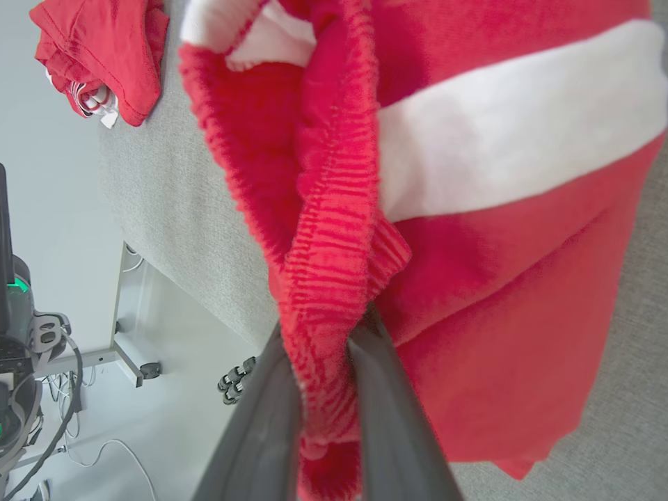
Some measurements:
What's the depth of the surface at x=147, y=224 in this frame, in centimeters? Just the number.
36.2
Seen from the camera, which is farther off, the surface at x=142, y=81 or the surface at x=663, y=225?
surface at x=142, y=81
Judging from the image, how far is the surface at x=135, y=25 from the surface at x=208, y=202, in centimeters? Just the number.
15.3
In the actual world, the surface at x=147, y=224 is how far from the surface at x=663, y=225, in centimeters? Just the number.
39.8
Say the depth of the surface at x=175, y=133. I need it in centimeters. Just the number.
29.3
